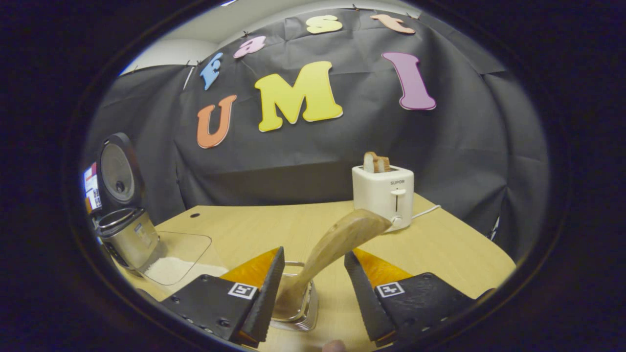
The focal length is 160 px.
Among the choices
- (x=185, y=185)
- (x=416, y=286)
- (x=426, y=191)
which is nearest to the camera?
(x=416, y=286)

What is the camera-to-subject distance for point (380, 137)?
1.612 ft

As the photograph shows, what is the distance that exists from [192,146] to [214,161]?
0.827 ft

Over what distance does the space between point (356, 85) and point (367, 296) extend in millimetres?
626

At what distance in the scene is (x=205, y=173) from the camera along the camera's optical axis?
0.748 m

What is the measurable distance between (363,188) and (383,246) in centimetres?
16.4

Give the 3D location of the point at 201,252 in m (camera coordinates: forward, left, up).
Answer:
(0.324, 0.296, -0.189)

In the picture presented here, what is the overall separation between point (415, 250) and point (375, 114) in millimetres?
479

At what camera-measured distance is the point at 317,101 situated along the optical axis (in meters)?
0.503

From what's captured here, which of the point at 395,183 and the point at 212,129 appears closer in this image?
the point at 395,183

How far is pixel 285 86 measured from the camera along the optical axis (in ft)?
1.694

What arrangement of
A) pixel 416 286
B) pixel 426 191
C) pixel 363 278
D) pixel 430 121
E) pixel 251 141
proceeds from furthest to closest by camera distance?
pixel 251 141
pixel 426 191
pixel 430 121
pixel 363 278
pixel 416 286

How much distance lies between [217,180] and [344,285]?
79.4 cm

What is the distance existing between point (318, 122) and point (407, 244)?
50.7 cm

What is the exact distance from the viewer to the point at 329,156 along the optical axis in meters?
0.560

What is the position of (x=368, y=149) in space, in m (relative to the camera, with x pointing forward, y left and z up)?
(0.517, -0.196, 0.157)

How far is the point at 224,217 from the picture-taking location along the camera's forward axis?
57.6cm

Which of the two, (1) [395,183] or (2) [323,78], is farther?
(2) [323,78]

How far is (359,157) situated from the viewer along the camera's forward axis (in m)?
0.537

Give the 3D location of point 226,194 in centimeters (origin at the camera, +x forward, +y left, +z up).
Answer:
(75.7, 44.4, -2.9)

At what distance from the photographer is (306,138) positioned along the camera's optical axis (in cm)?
56.1

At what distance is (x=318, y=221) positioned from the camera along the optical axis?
47.2 centimetres
